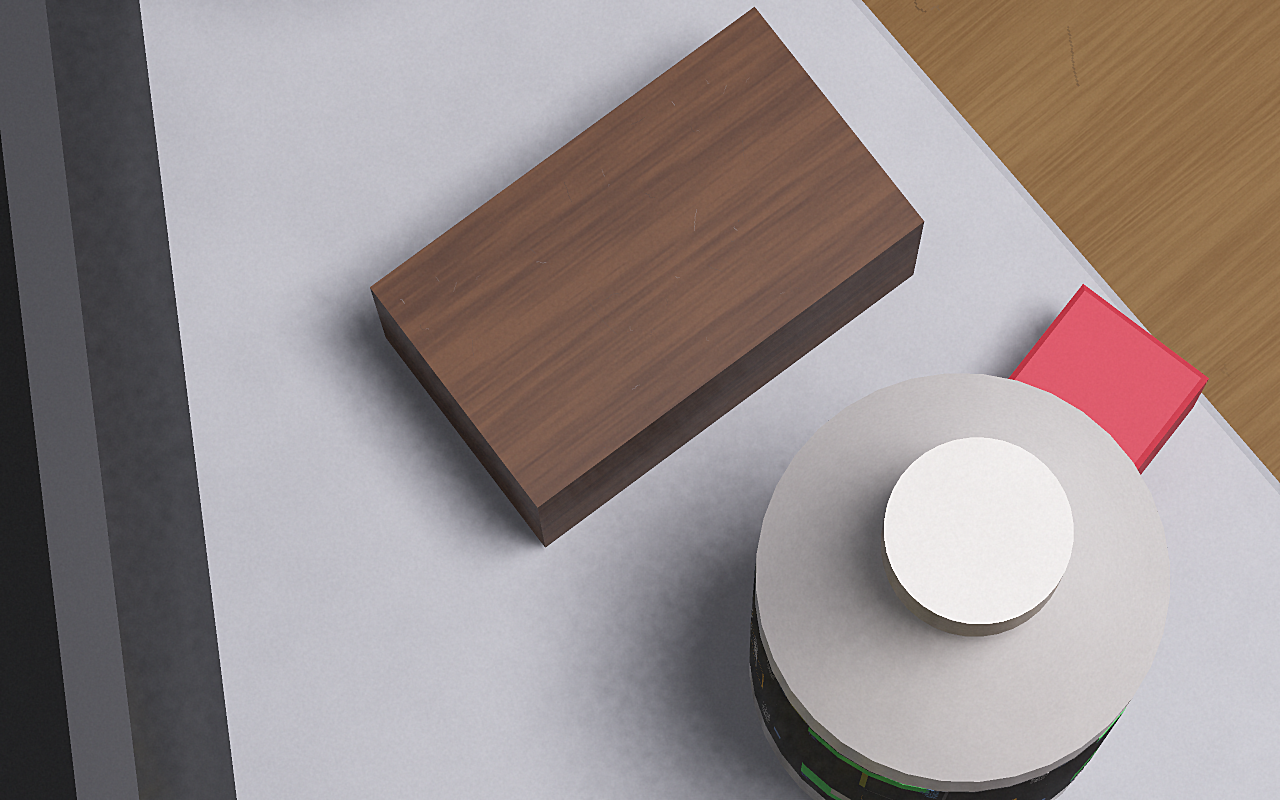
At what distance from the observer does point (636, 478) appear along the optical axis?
85.4 centimetres

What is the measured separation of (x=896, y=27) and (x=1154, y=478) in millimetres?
851

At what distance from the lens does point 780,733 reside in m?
0.81

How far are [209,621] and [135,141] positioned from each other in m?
0.09

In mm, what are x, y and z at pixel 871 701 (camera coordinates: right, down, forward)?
(38, 50, 738)

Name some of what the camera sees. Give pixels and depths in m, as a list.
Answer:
- bottle (953, 595): 0.707 m

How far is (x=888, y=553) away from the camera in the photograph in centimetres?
70.8

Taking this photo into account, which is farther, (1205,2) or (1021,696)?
(1205,2)

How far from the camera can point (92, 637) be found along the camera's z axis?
679mm

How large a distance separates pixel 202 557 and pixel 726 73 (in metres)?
0.13

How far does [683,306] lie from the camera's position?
0.82 metres

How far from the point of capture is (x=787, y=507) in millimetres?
750

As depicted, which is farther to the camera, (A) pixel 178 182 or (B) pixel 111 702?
(A) pixel 178 182

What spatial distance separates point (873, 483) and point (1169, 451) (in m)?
0.14

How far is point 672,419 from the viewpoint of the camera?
82.6cm

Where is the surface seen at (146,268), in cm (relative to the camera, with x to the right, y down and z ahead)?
(-8.9, -2.4, 81.1)

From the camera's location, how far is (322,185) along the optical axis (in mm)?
869

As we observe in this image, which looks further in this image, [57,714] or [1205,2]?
[1205,2]
